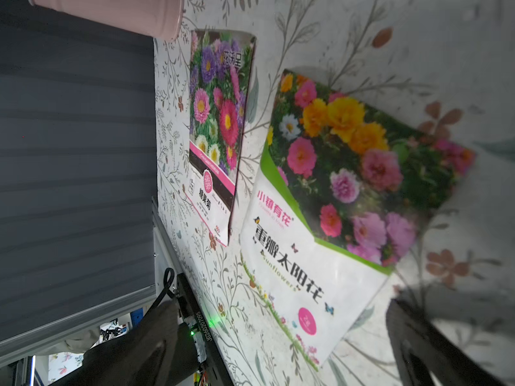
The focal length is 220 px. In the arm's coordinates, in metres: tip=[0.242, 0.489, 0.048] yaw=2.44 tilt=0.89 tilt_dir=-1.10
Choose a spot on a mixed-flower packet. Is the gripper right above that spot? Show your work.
Mixed-flower packet: at (356, 179)
Spot straight below the gripper: (335, 282)
Error right in the image ~ 0.011 m
Error up in the image ~ 0.054 m
Image right, in the arm's axes = (cos(yaw), sin(yaw)) = (cos(2.44), sin(2.44)) = (-0.764, 0.645)
Image up, in the arm's axes = (-sin(yaw), cos(yaw)) = (-0.645, -0.764)
Move = error right * image right + error up * image up = 0.011 * (-0.764, 0.645) + 0.054 * (-0.645, -0.764) = (-0.043, -0.034) m
Target = tip + move = (0.242, 0.489) + (-0.043, -0.034) = (0.199, 0.455) m
Length of the move = sqrt((-0.043)**2 + (-0.034)**2) = 0.055 m
Lined up (within 0.02 m)? 0.055 >= 0.02, so no
